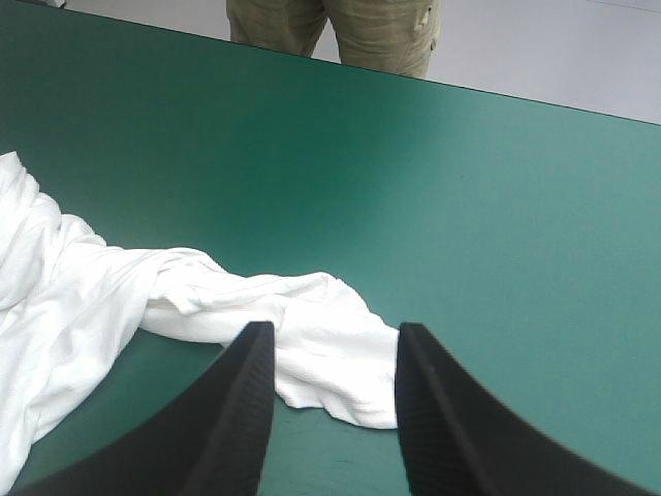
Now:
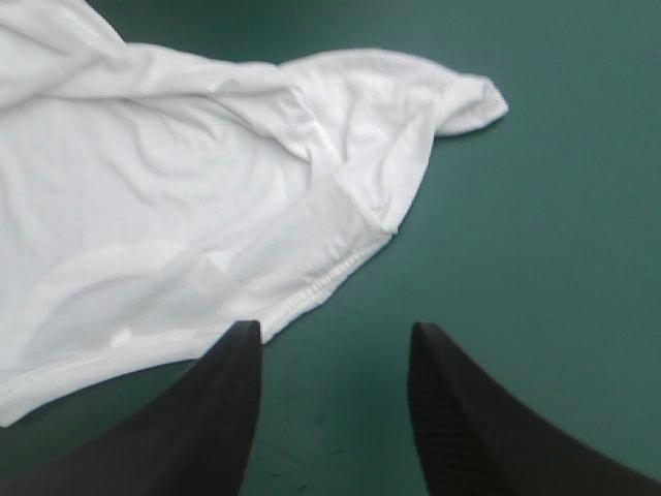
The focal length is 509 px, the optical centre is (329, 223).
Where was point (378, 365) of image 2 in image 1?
out of view
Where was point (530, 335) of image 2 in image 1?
out of view
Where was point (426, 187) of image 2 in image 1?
hidden
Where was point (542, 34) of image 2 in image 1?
[536, 246]
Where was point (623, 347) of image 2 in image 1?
out of view
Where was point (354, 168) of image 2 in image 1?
[376, 342]
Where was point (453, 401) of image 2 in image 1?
on the gripper
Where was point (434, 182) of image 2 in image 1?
hidden
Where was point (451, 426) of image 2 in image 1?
on the gripper
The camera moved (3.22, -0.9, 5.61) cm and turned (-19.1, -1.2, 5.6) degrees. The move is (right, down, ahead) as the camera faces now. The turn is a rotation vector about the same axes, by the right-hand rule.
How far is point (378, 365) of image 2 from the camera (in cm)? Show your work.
Match in image 1: out of view, so can't triangulate
Depth by eye ≈ 34.3 cm
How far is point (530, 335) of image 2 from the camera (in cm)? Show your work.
Match in image 1: out of view, so can't triangulate
Depth by eye ≈ 34.1 cm
